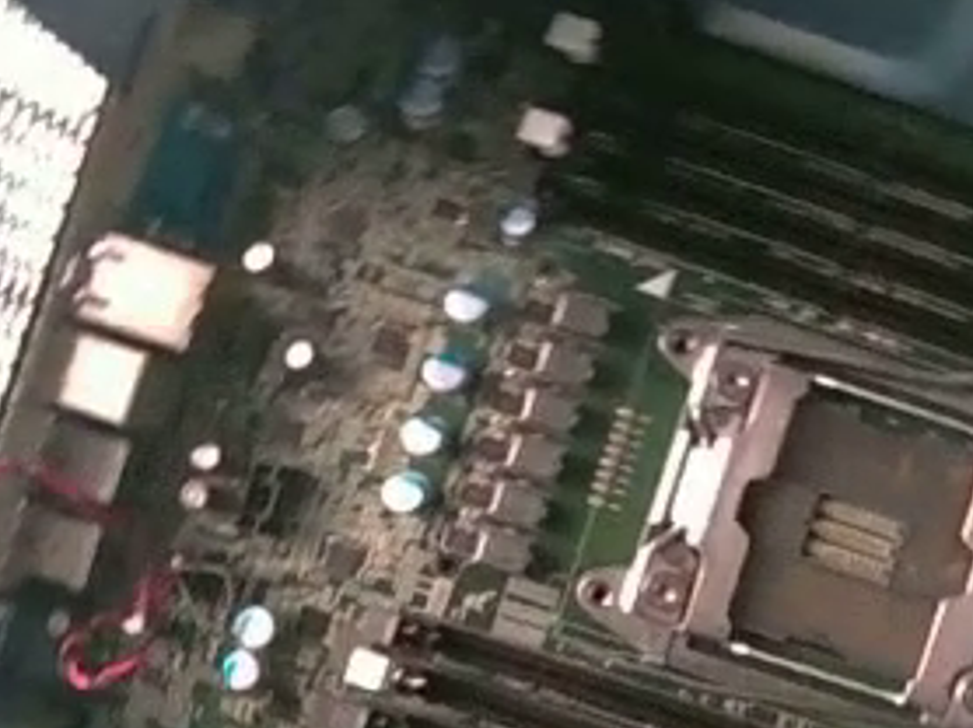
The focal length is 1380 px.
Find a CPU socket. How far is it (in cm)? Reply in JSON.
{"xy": [852, 537], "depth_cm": 29.4}
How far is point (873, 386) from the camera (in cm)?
29.3
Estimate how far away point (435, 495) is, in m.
0.29
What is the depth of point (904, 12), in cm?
26.1
